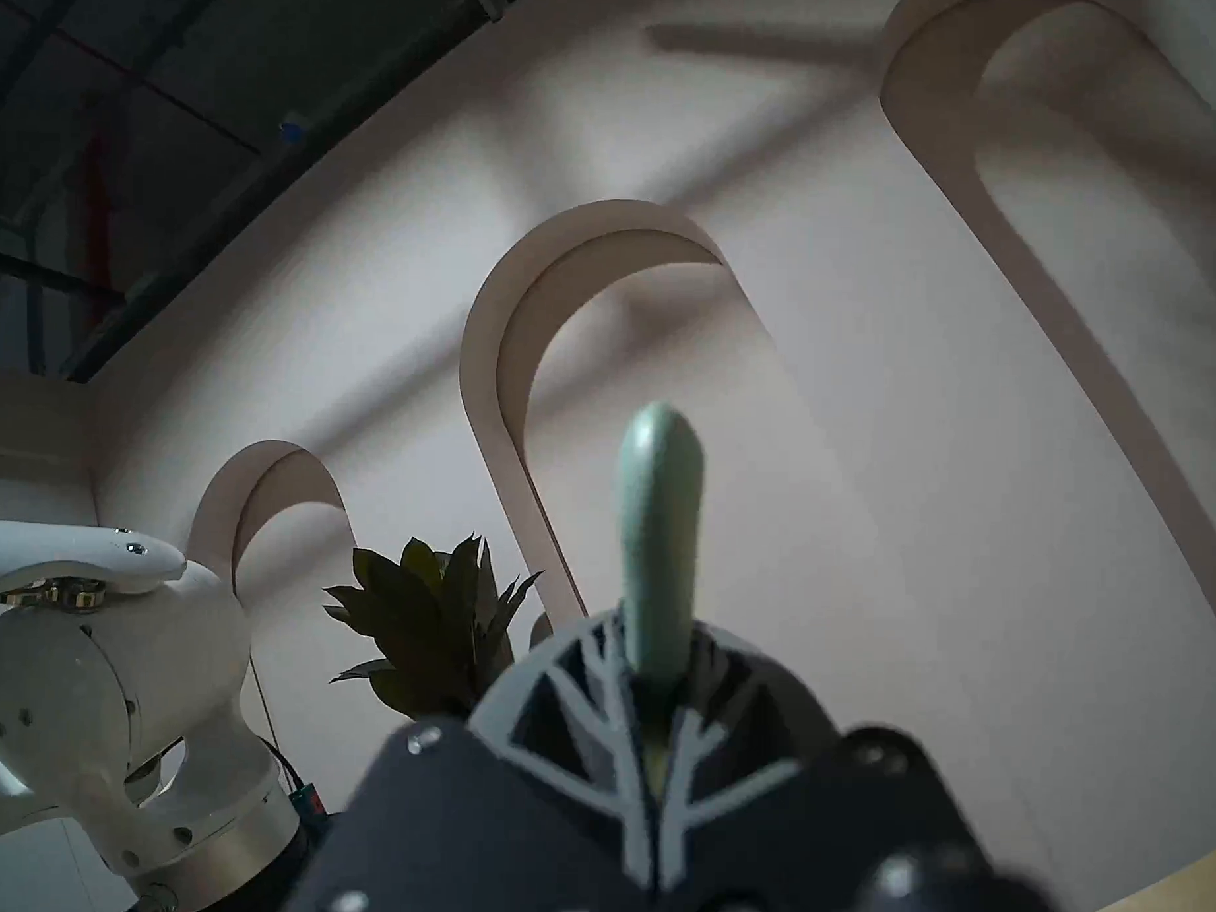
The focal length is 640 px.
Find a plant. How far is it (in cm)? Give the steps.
Pixel: (436, 614)
Edge pixels: (382, 701), (456, 546)
Size in pixels = sqrt((456 - 382)^2 + (701 - 546)^2) = 172 px
Physical size: about 37.9 cm
Depth = focal length * physical size / size in pixels = 640 * 37.9 / 172 = 141.0 cm
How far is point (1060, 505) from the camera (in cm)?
122.3
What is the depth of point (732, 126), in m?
1.596
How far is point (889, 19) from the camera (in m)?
1.501
